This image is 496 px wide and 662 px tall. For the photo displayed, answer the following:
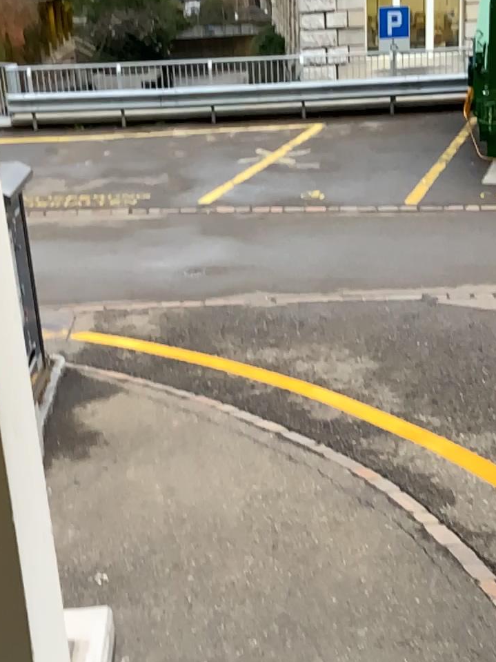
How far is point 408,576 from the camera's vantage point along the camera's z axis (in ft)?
14.5

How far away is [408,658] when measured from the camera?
3.85 metres

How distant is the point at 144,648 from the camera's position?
158 inches

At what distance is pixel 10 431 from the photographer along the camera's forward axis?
2.54 m

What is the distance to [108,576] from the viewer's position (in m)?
4.55
